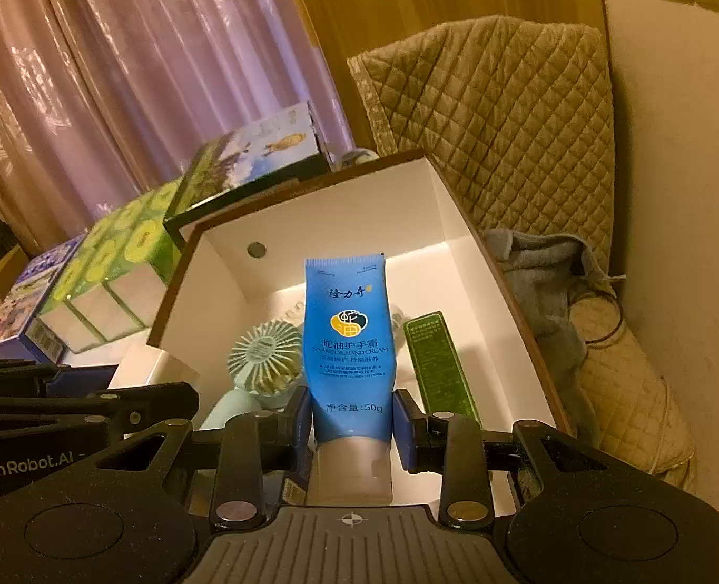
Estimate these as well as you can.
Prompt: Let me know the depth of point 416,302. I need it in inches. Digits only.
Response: 14.7

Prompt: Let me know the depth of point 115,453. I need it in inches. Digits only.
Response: 2.7

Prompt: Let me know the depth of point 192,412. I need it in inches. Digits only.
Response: 6.0

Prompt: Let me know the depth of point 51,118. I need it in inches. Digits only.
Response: 45.1

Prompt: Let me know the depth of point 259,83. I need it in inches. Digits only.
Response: 47.8

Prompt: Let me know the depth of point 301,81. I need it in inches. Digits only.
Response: 50.9

